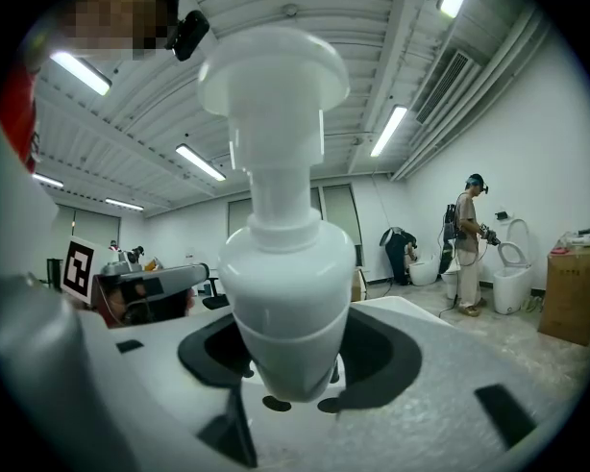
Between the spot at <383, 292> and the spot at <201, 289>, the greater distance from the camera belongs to the spot at <201, 289>.
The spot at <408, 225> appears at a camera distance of 3.2 m.
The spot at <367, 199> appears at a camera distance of 3.5 m.
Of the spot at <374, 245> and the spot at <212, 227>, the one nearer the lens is the spot at <374, 245>.
